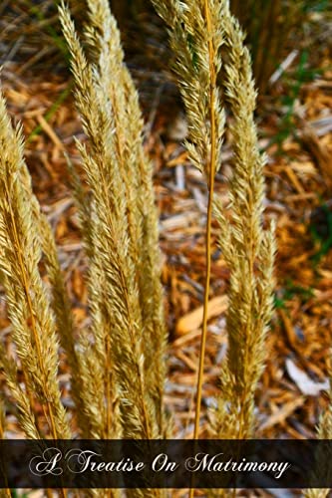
<question>How far into the scene is the wood chip located at (198,314), counting from the camera (metres)?</question>
<answer>1.25 m.</answer>
